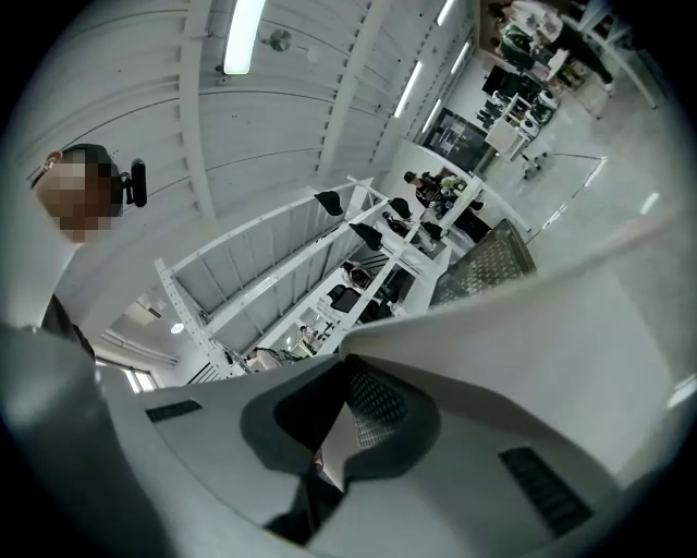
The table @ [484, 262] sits 69.9 cm from the camera.
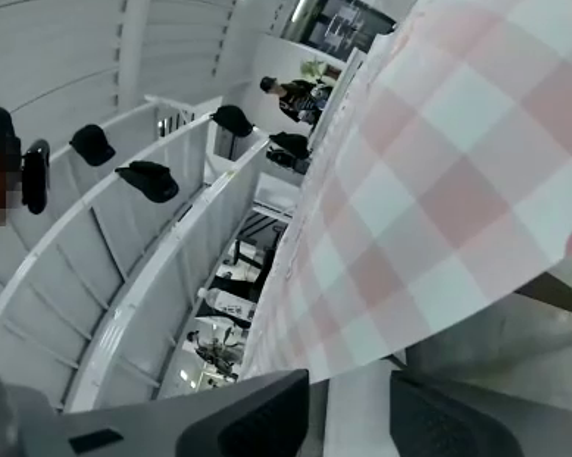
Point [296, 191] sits 191.9 cm from the camera.
